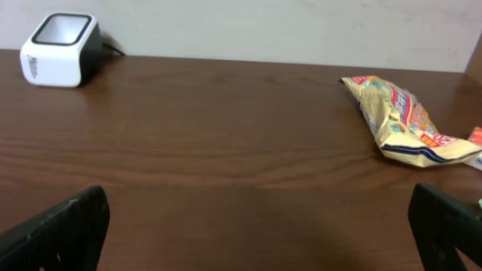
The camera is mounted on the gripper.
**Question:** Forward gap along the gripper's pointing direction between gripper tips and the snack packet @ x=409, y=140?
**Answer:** About 21.0 centimetres

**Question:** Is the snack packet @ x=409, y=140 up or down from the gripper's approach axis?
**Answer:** Down

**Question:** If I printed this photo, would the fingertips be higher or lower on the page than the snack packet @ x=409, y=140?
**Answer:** Lower

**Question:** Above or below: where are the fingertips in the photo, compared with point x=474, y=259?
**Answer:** Above

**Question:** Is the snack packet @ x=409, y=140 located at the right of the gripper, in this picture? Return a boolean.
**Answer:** True

